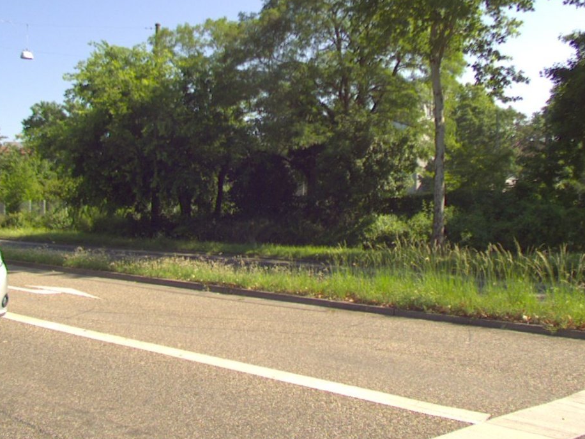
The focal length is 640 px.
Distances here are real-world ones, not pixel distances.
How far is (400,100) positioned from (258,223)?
7.75 meters

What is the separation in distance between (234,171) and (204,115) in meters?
4.55

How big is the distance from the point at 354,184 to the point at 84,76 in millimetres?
11528

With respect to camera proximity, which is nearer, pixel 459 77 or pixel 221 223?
pixel 221 223

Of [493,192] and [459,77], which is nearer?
[493,192]

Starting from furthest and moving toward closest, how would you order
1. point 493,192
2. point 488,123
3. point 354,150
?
point 488,123 > point 493,192 > point 354,150

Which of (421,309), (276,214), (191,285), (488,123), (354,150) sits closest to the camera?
(421,309)

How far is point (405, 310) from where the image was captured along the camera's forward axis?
866cm

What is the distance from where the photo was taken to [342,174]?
78.4ft

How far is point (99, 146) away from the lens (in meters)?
28.4

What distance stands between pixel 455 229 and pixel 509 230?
169 cm

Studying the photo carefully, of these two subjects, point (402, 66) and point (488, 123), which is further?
point (488, 123)

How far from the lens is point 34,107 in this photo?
65.0m

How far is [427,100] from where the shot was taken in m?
24.8

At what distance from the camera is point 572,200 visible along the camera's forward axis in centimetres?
2653

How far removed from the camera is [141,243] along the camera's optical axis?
2625cm

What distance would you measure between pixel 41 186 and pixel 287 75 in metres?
43.1

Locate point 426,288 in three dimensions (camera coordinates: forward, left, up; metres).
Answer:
(8.90, -1.77, -0.90)

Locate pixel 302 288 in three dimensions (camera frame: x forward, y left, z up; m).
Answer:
(9.85, -0.13, -1.02)

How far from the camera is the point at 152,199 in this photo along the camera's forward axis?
27281 mm

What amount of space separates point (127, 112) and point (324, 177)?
8.31 meters

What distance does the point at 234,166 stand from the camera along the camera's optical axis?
25231mm

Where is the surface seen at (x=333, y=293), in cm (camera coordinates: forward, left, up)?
(972, -59, -107)
